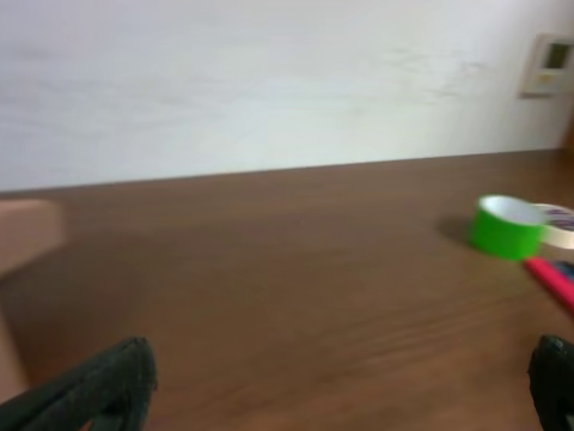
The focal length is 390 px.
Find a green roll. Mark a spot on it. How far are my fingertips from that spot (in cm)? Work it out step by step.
Where the fingertips would meet: pixel (341, 354), depth ≈ 9.5 cm
Green roll: pixel (507, 229), depth ≈ 47.4 cm
Ahead = object depth − fingertip depth = 47.4 − 9.5 = 37.9 cm
Right of the fingertips ≈ 19.9 cm
Down from the fingertips ≈ -1.9 cm
Total distance = √(ahead² + right² + down²) = √(37.9² + 19.9² + (-1.9)²) = 42.8 cm
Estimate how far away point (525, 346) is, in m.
0.350
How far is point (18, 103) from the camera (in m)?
0.466
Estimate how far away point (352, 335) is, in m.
0.342
